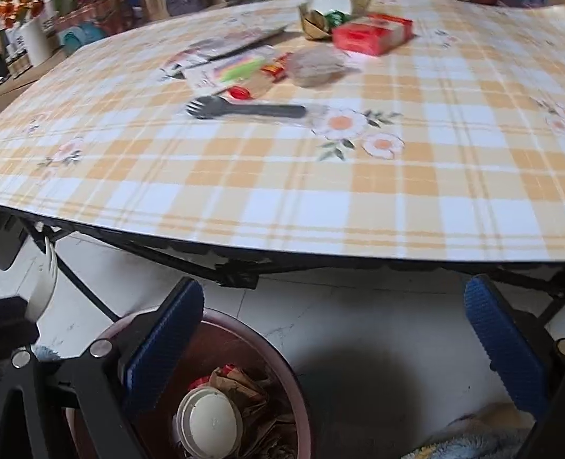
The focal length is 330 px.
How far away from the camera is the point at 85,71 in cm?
46.9

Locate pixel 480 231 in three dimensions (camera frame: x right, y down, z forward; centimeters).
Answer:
(9.8, 0.3, 14.3)

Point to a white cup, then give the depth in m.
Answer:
[210,423], 0.306 m

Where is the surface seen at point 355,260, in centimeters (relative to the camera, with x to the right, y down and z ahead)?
(3.4, 1.5, 15.0)

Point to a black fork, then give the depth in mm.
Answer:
(250, 110), 247 mm

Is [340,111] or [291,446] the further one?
[291,446]

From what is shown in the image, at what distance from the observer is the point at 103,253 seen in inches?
34.31

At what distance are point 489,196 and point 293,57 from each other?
0.211m

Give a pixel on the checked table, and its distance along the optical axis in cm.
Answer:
(389, 167), 18.3 cm

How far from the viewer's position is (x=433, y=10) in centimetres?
39.6

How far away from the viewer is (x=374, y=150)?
0.195 m

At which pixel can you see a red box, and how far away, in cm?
(373, 34), 27.9 cm

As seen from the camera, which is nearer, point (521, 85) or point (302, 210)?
point (302, 210)

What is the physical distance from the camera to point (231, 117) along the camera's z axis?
24.9cm

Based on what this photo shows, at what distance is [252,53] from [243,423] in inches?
15.91

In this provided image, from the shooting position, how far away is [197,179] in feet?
0.674

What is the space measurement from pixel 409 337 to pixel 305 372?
21.3cm

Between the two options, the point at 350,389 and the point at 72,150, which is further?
the point at 350,389

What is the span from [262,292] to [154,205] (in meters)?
0.546

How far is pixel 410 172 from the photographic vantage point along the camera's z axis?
0.579 feet

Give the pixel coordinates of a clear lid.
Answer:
(317, 65)

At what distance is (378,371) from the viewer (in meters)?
0.562
